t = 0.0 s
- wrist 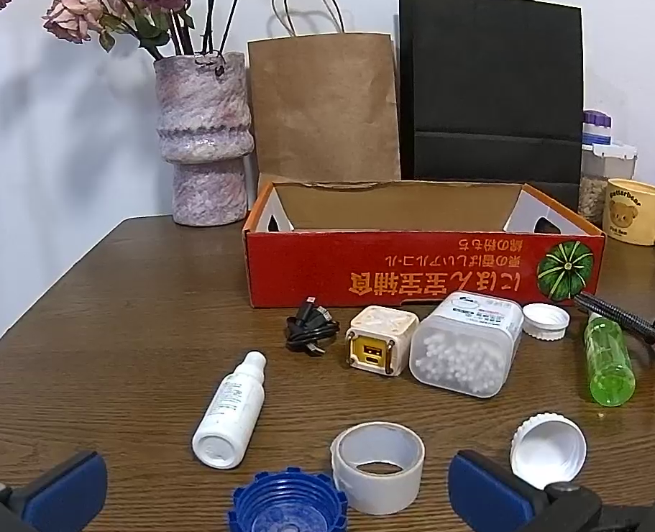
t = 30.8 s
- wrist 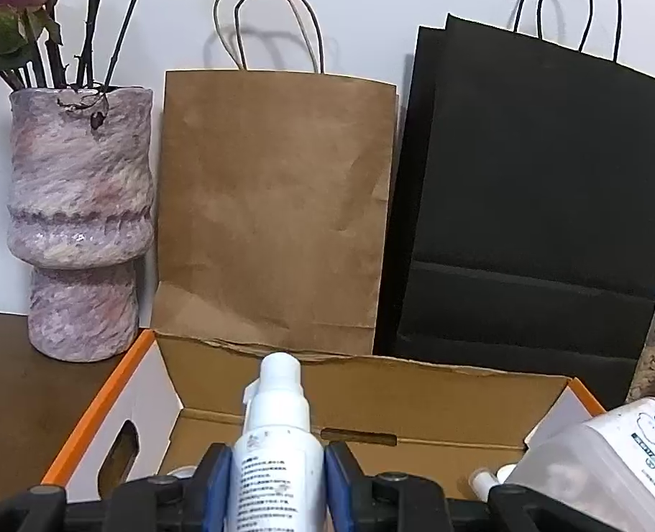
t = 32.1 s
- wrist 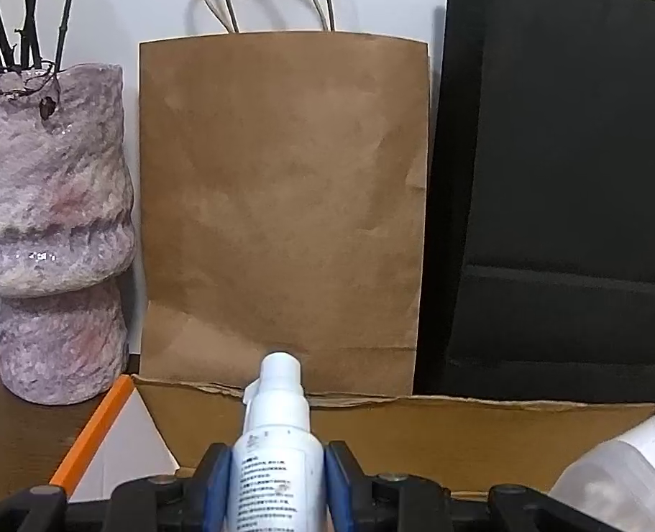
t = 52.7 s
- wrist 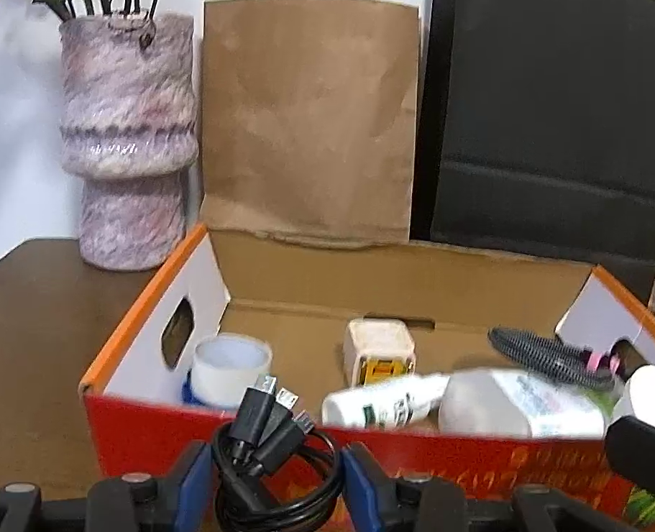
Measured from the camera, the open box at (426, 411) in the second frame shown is 40 cm away.
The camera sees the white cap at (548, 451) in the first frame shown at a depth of 26 cm.
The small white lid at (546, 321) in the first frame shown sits 41 cm from the camera.
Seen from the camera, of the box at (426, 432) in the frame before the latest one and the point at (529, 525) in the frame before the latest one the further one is the box at (426, 432) in the frame before the latest one.
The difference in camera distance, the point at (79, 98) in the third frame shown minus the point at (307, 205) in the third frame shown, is -6 cm.
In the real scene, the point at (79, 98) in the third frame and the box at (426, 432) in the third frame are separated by 29 cm, point to point.
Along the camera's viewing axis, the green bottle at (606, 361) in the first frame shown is 33 cm out.
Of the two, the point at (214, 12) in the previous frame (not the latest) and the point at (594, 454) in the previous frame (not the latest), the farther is the point at (214, 12) in the previous frame (not the latest).
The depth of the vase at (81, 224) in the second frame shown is 40 cm.
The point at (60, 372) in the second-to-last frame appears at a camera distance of 35 cm.
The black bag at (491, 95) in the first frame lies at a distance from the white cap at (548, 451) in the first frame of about 56 cm.
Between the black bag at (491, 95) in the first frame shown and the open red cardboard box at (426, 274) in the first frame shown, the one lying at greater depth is the black bag.
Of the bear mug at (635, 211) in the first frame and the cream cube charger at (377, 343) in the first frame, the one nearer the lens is the cream cube charger.
